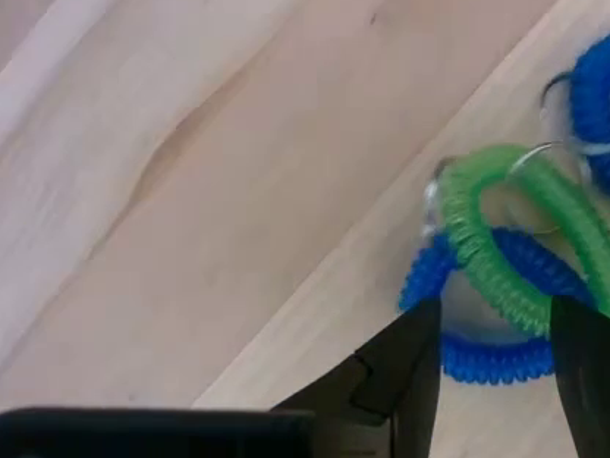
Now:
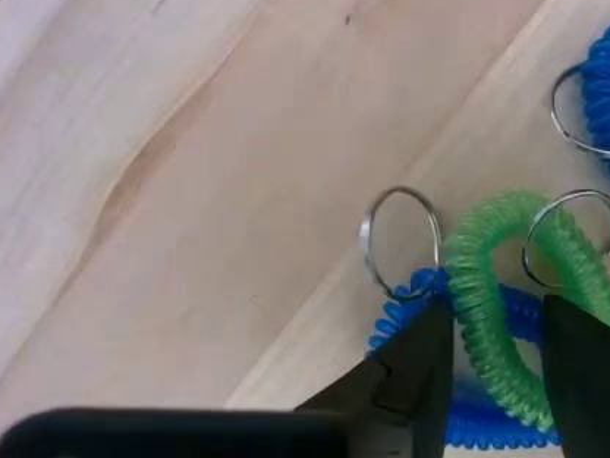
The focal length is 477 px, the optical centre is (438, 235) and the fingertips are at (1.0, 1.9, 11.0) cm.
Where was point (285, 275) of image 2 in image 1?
[305, 237]
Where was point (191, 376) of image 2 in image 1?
[210, 328]
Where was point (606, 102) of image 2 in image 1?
[588, 105]
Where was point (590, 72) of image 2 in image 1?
[576, 80]
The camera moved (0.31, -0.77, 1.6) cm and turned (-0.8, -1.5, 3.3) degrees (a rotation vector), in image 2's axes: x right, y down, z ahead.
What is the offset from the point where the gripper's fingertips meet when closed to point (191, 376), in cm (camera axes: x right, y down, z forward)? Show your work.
In image 1: (210, 328)
Lens distortion: small
Without the rotation = (210, 328) rotated by (0.8, 1.5, -3.3) degrees = (231, 332)
Shift in y = 332 − 376 = -44 px
Pixels from centre = 332 − 235 = 97 px
Depth = (focal length × move down − pixels from centre × move ahead) / shift = (477 × (-0.77) − 97 × 1.6) / (-44) = (-367.29 − 155.2) / (-44) = -522.49 / (-44) = 11.9 cm
Right of the camera = (x − centre x) × depth / focal length = (191 − 438) × 11.9 / 477 = -6.2 cm
Down from the camera = (y − centre y) × depth / focal length = (376 − 235) × 11.9 / 477 = 3.5 cm
From the fingertips = (right, down, depth) − fingertips = (-6.2, 3.5, 11.9) − (1.0, 1.9, 11.0) = (-7.2, 1.6, 0.9) cm
Between the fingers? no
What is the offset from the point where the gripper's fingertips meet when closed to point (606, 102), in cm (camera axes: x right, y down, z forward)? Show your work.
In image 1: (588, 105)
Lens distortion: small
Without the rotation = (588, 105) rotated by (0.8, 1.5, -3.3) degrees = (594, 88)
Shift in y = 88 − 102 = -14 px
Pixels from centre = 88 − 235 = -147 px
Depth = (focal length × move down − pixels from centre × move ahead) / shift = (477 × (-0.77) − (-147) × 1.6) / (-14) = (-367.29 − (-235.2)) / (-14) = -132.09 / (-14) = 9.4 cm
Right of the camera = (x − centre x) × depth / focal length = (606 − 438) × 9.4 / 477 = 3.3 cm
Down from the camera = (y − centre y) × depth / focal length = (102 − 235) × 9.4 / 477 = -2.6 cm
From the fingertips = (right, down, depth) − fingertips = (3.3, -2.6, 9.4) − (1.0, 1.9, 11.0) = (2.3, -4.5, -1.6) cm
Between the fingers? no
